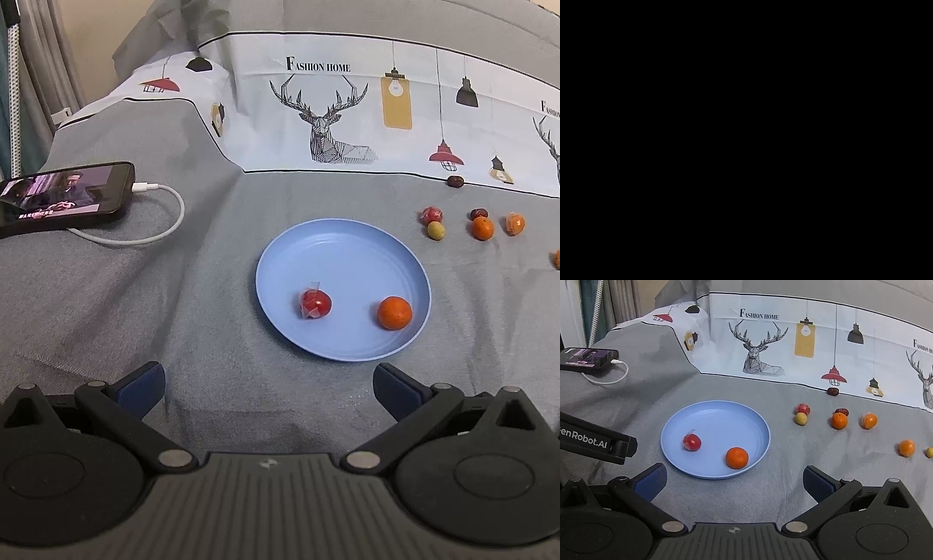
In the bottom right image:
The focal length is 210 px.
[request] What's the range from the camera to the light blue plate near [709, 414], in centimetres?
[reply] around 44.1 centimetres
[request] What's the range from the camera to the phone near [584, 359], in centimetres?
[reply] around 31.1 centimetres
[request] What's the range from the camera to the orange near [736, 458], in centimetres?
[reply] around 32.9 centimetres
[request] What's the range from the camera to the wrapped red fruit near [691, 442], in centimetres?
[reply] around 35.5 centimetres
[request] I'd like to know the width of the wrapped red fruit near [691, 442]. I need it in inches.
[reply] around 1.3 inches
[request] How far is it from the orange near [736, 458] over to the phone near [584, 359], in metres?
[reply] around 0.337 metres
